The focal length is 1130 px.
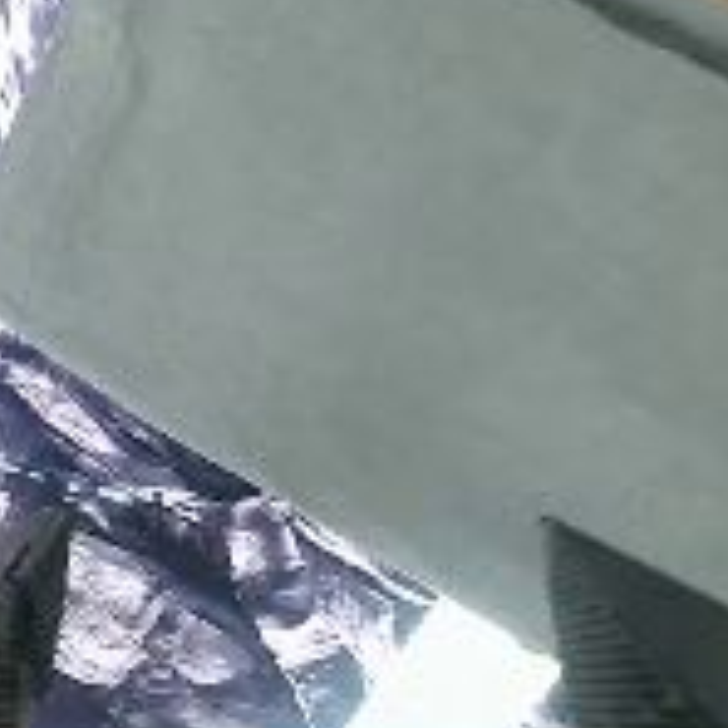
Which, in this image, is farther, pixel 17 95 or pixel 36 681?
pixel 17 95

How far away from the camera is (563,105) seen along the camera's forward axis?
14.32 inches

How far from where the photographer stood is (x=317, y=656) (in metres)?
0.445

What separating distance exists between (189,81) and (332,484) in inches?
6.12

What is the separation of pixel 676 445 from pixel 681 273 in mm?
57

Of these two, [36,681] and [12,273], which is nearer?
[36,681]

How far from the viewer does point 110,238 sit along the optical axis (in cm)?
42.0

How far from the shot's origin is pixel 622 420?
0.384 metres

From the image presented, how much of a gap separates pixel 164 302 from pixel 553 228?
14.5cm

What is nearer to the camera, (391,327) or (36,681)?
(36,681)

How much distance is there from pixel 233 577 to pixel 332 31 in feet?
0.696

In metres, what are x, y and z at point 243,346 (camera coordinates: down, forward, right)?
(-0.006, 0.418, -0.045)

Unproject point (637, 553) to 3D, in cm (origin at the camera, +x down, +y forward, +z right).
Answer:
(6.5, 39.3, 9.3)

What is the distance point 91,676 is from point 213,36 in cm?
27.2

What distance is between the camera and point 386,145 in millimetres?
381

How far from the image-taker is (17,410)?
0.459 meters

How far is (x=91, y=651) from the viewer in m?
0.476

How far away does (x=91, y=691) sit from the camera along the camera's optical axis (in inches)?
18.93

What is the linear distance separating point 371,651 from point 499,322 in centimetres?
14.2

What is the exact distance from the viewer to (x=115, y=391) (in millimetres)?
438

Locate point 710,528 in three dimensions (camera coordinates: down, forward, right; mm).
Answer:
(55, 384, 115)
